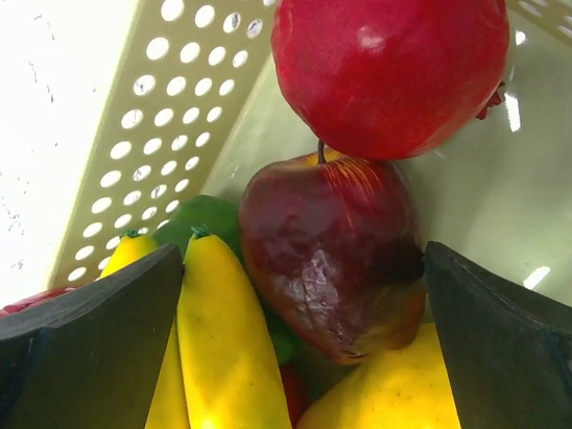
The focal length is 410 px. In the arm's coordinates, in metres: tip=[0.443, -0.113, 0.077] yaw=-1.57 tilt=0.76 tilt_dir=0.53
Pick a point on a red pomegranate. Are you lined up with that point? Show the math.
Red pomegranate: pixel (391, 46)
Going straight down, the gripper lands at: (304, 253)
Error right in the image: about 0.037 m
Error up in the image: about 0.067 m
Image right, in the arm's axes = (cos(yaw), sin(yaw)) = (cos(-1.57), sin(-1.57)) = (0.001, -1.000)
Image up, in the arm's axes = (-sin(yaw), cos(yaw)) = (1.000, 0.001)
Move = error right * image right + error up * image up = 0.037 * (0.001, -1.000) + 0.067 * (1.000, 0.001) = (0.067, -0.037) m
Target = tip + move = (0.443, -0.113) + (0.067, -0.037) = (0.510, -0.150) m
Length of the move = sqrt(0.067^2 + (-0.037)^2) = 0.077 m
Lined up (within 0.02 m)? 0.077 >= 0.02, so no
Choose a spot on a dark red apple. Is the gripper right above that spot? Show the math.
Dark red apple: pixel (329, 260)
Going straight down, the gripper lands at: (304, 253)
Error right in the image: about 0.016 m
Error up in the image: about 0.005 m
Image right, in the arm's axes = (cos(yaw), sin(yaw)) = (cos(-1.57), sin(-1.57)) = (0.001, -1.000)
Image up, in the arm's axes = (-sin(yaw), cos(yaw)) = (1.000, 0.001)
Move = error right * image right + error up * image up = 0.016 * (0.001, -1.000) + 0.005 * (1.000, 0.001) = (0.005, -0.016) m
Target = tip + move = (0.443, -0.113) + (0.005, -0.016) = (0.448, -0.129) m
Length of the move = sqrt(0.005^2 + (-0.016)^2) = 0.017 m
Lined up (within 0.02 m)? 0.017 < 0.02, so yes
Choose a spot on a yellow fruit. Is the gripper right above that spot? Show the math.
Yellow fruit: pixel (391, 410)
Going straight down, the gripper lands at: (304, 253)
Error right in the image: about 0.032 m
Error up in the image: about -0.063 m
Image right, in the arm's axes = (cos(yaw), sin(yaw)) = (cos(-1.57), sin(-1.57)) = (0.001, -1.000)
Image up, in the arm's axes = (-sin(yaw), cos(yaw)) = (1.000, 0.001)
Move = error right * image right + error up * image up = 0.032 * (0.001, -1.000) + (-0.063) * (1.000, 0.001) = (-0.063, -0.032) m
Target = tip + move = (0.443, -0.113) + (-0.063, -0.032) = (0.380, -0.145) m
Length of the move = sqrt((-0.063)^2 + (-0.032)^2) = 0.071 m
Lined up (within 0.02 m)? 0.071 >= 0.02, so no
